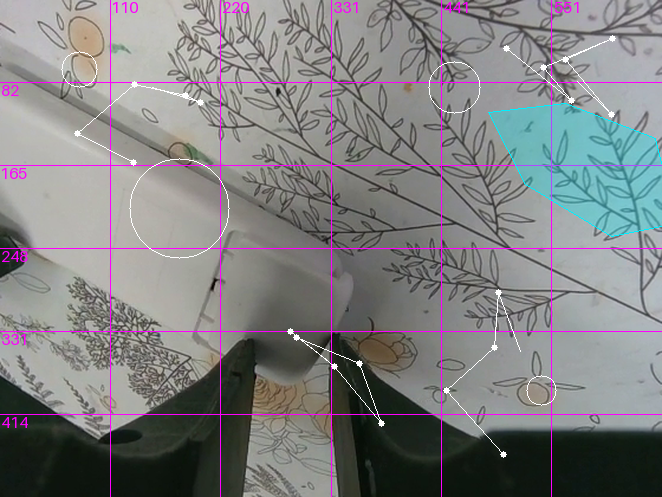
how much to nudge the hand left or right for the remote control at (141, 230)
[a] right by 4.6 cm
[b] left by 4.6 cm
b

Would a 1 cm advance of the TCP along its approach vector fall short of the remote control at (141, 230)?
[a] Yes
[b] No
a

